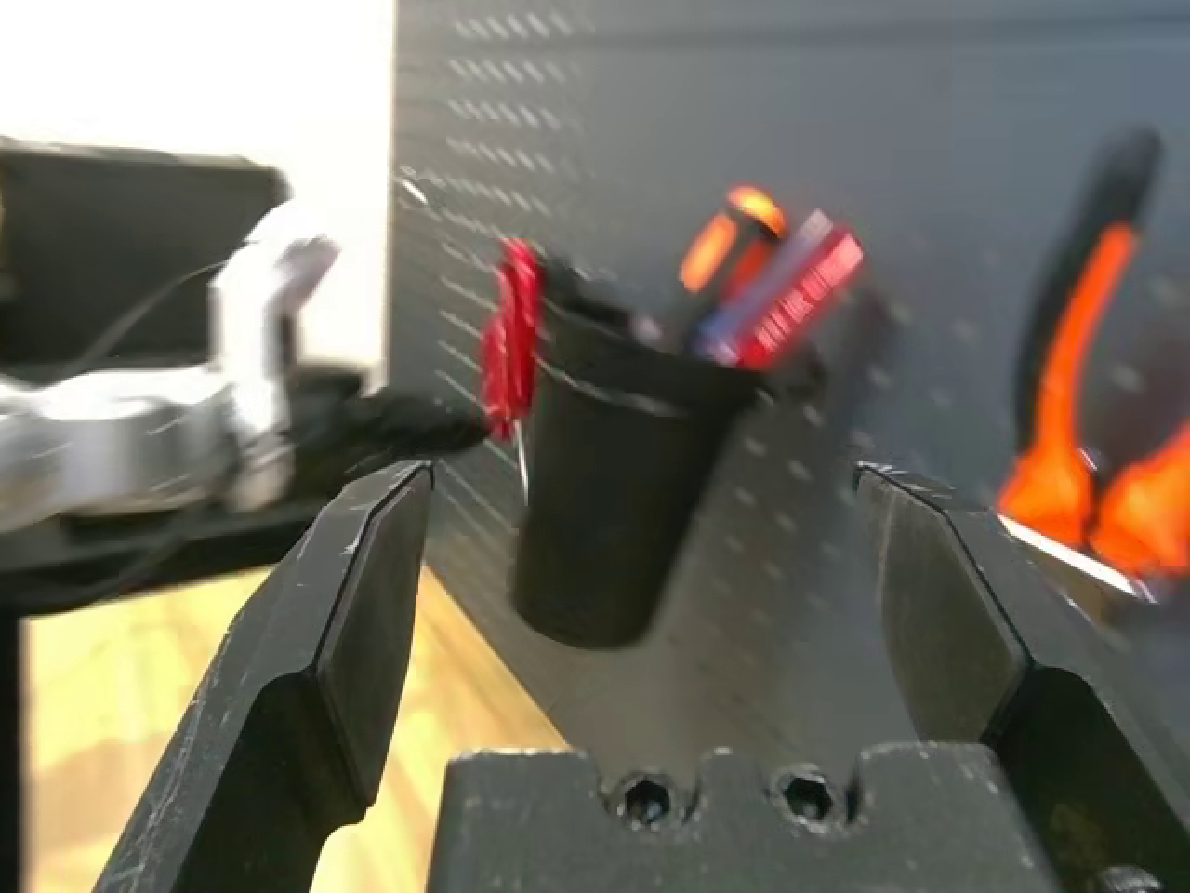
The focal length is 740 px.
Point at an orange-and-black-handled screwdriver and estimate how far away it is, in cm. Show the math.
Pixel: (1047, 493)
Endpoints: (1037, 531), (1112, 142)
Span in the image = sqrt((1112 - 1037)^2 + (531 - 142)^2) = 396 px
Actual span ≈ 10.9 cm
Distance from the camera = focal length * actual span / span in the image = 740 * 10.9 / 396 = 20.4 cm
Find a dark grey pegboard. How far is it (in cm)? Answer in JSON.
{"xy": [584, 129], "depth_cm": 39.4}
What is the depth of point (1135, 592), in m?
0.19
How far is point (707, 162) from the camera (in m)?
0.33
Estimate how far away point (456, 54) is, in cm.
50.1
